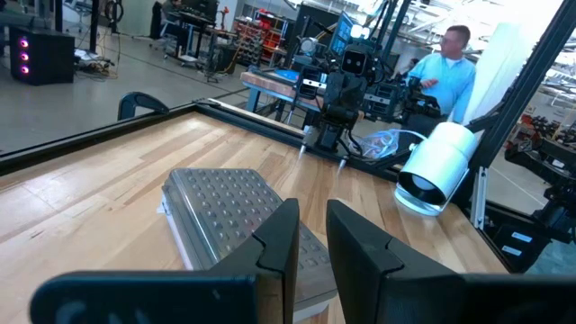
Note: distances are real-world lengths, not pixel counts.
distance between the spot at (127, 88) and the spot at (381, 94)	3457 millimetres.
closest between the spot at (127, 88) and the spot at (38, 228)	The spot at (38, 228).
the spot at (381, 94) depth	579 millimetres.
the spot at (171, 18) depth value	4359 millimetres.
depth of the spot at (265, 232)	76 millimetres.
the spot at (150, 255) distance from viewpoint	311 millimetres.
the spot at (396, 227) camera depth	525 millimetres.
